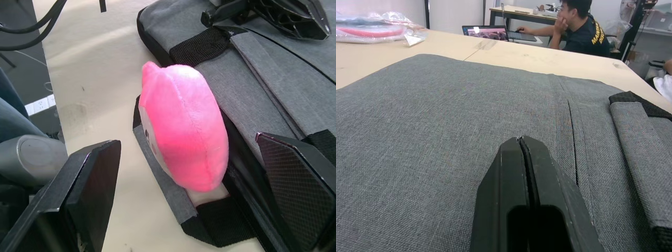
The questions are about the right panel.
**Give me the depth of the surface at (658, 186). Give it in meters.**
0.088m

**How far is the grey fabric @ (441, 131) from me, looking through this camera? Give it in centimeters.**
13.0cm

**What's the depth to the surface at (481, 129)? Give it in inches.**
5.3in

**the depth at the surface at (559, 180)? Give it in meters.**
0.064m

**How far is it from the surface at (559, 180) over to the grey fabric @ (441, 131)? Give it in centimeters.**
8.8cm

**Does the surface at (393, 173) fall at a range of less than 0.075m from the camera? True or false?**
false

